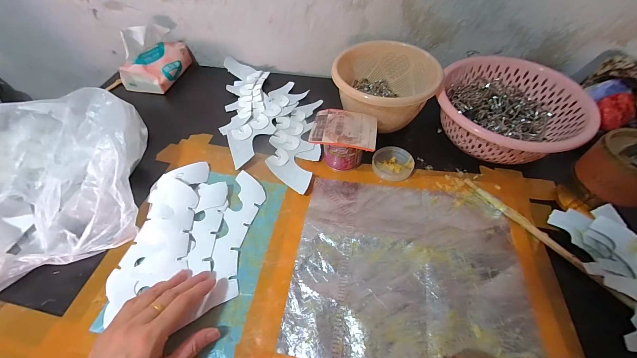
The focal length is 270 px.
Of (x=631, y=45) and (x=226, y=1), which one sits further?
(x=226, y=1)

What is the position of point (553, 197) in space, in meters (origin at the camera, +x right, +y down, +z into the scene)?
(0.348, 0.027, 0.395)

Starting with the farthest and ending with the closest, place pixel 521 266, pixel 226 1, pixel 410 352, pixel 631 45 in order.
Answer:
pixel 226 1
pixel 631 45
pixel 521 266
pixel 410 352

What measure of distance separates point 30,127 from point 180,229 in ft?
0.861

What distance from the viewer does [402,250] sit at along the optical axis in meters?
0.359

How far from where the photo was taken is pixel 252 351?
0.295m

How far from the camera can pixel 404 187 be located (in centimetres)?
41.9

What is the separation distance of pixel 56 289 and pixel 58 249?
1.90 inches

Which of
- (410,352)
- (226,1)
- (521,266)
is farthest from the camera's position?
(226,1)

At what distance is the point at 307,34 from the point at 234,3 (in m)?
0.152

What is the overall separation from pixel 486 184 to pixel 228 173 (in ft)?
1.351

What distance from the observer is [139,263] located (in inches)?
13.74

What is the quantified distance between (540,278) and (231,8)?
675 millimetres

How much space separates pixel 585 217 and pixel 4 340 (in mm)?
708

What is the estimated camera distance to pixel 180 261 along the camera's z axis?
0.350 meters

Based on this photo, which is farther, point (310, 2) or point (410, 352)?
point (310, 2)

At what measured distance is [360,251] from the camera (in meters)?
0.362

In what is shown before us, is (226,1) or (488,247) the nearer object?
(488,247)

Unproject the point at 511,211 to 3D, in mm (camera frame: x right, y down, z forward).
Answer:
(268, 45, 372)

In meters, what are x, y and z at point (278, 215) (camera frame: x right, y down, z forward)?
(-0.059, 0.054, 0.395)

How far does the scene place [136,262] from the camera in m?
0.350

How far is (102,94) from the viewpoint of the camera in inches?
17.07

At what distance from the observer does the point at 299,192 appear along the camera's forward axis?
414 millimetres
